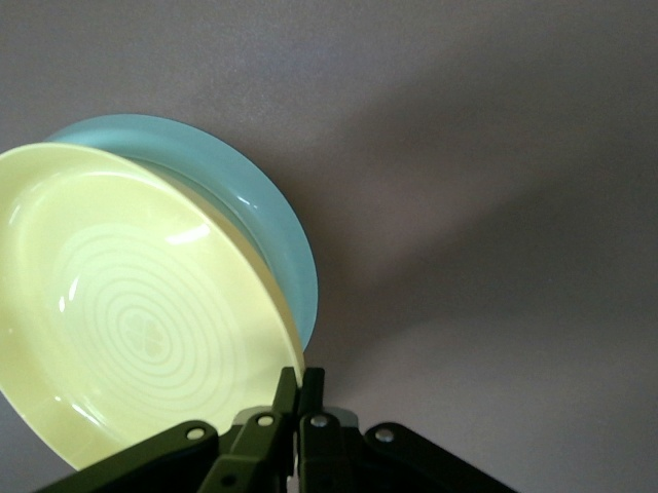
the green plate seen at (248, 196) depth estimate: 19.3 centimetres
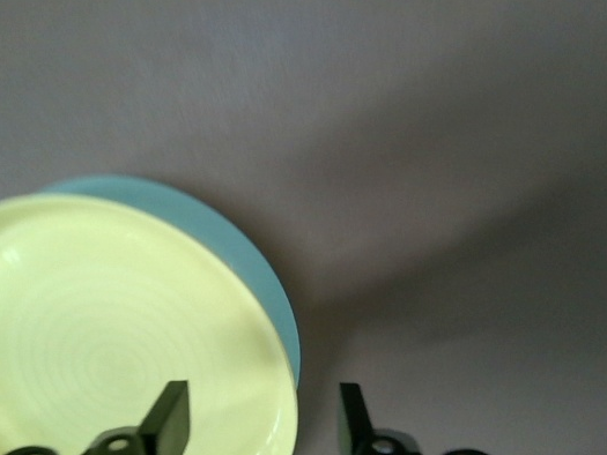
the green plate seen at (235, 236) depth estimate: 21.4 centimetres
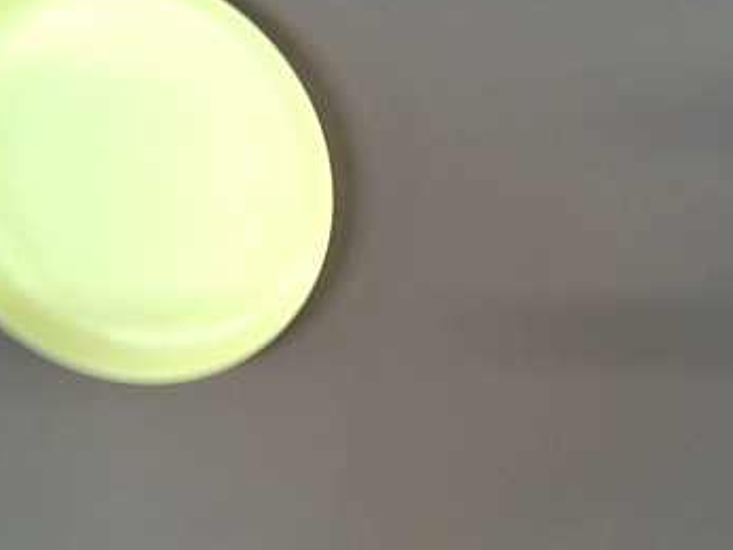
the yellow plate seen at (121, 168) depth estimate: 37.1 centimetres
